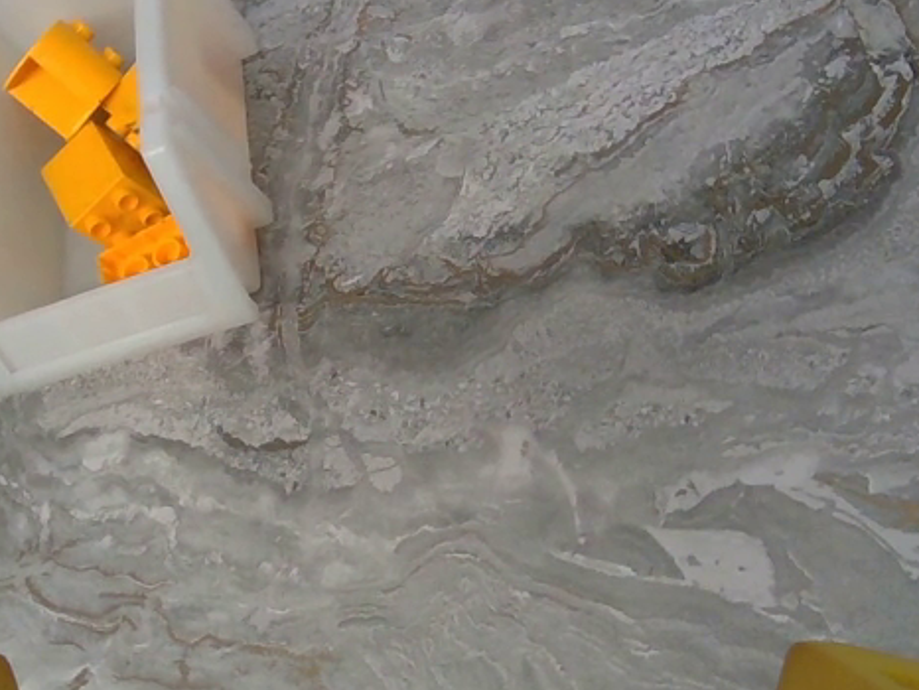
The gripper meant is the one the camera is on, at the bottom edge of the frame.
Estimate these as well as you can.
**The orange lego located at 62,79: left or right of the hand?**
I'd say left.

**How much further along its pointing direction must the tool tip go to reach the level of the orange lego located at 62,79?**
Roughly 27.2 centimeters ahead of the tips.

